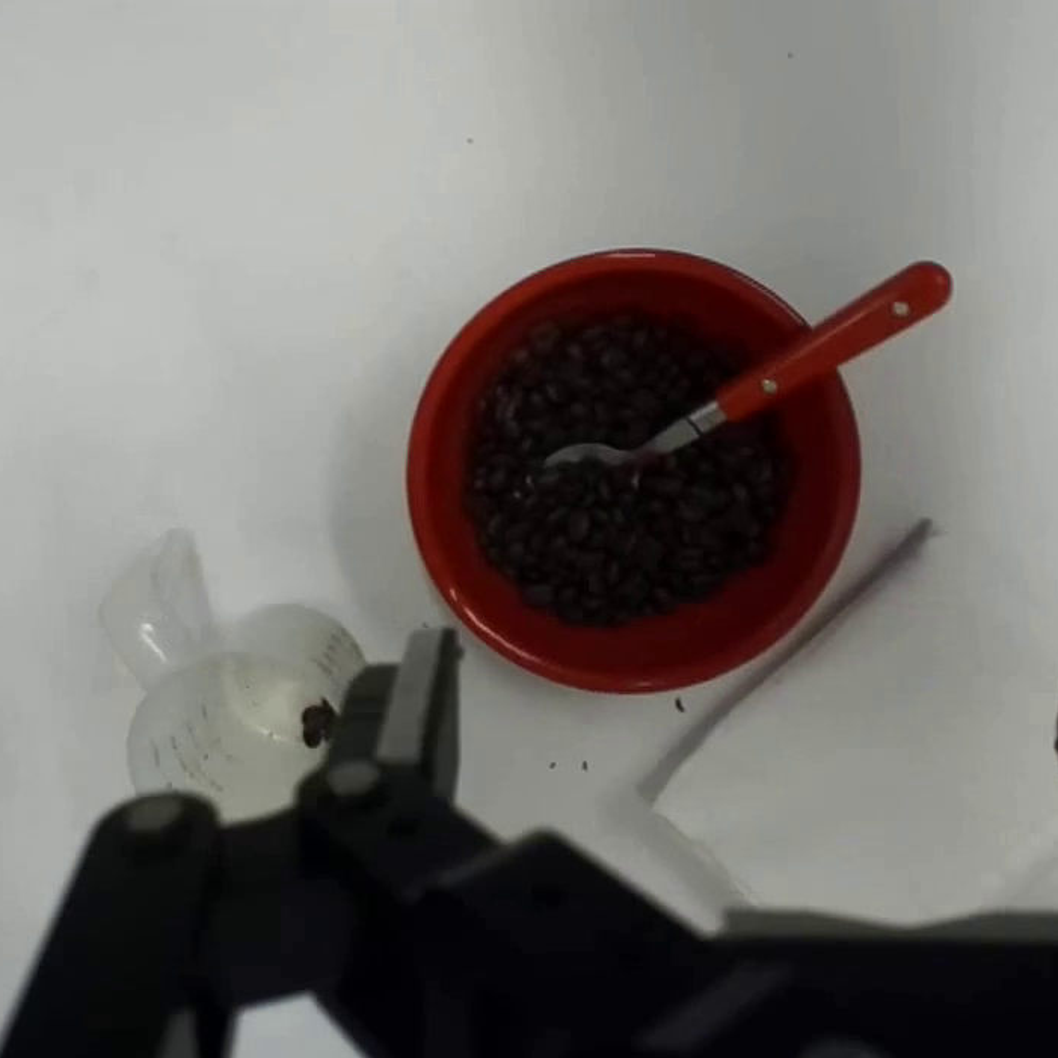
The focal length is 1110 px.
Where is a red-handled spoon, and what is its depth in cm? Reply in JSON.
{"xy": [912, 292], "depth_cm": 35.0}
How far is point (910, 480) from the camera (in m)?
0.453
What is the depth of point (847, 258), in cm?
43.2
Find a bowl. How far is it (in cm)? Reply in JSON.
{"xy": [670, 651], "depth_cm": 42.6}
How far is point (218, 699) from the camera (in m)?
0.483
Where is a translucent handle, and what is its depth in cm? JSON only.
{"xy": [160, 628], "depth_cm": 47.5}
